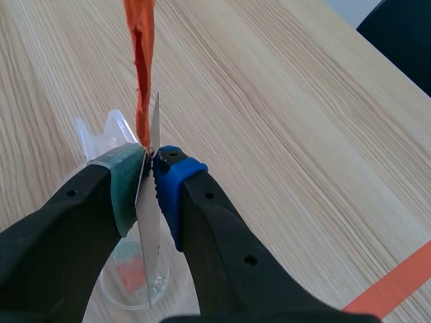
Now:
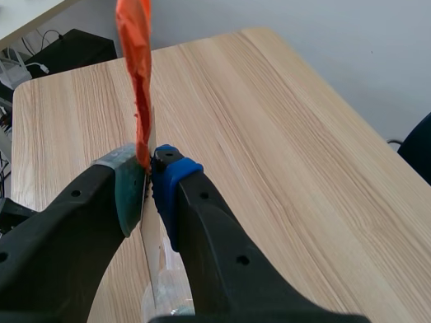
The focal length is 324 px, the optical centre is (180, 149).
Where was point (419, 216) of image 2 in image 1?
[395, 101]
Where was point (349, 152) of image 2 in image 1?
[313, 33]
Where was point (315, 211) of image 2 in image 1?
[284, 97]
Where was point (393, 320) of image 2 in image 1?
[391, 218]
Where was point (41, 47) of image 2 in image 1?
out of view
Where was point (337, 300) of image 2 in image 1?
[327, 202]
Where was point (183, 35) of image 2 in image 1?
out of view
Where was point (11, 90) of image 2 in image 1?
out of view
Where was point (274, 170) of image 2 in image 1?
[227, 50]
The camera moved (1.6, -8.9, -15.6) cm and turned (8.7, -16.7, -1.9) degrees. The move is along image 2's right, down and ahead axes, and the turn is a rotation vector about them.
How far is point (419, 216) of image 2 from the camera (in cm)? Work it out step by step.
Match in image 1: (395, 101)
Lens distortion: small
Without the rotation = (395, 101) rotated by (-8.7, 16.7, 1.9) degrees = (567, 155)
Parallax in x = 567 - 419 = 148 px
Pixels from centre = 567 - 180 = 387 px
Depth = (focal length × move right - pixels from centre × move ahead) / parallax = (324 × 1.6 - 387 × (-15.6)) / 148 = (518.4 - (-6037.2)) / 148 = 6555.6 / 148 = 44.3 cm
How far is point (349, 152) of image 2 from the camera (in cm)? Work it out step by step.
Match in image 1: (313, 33)
Lens distortion: small
Without the rotation = (313, 33) rotated by (-8.7, 16.7, 1.9) degrees = (436, 77)
Parallax in x = 436 - 349 = 87 px
Pixels from centre = 436 - 180 = 256 px
Depth = (focal length × move right - pixels from centre × move ahead) / parallax = (324 × 1.6 - 256 × (-15.6)) / 87 = (518.4 - (-3993.6)) / 87 = 4512 / 87 = 51.9 cm
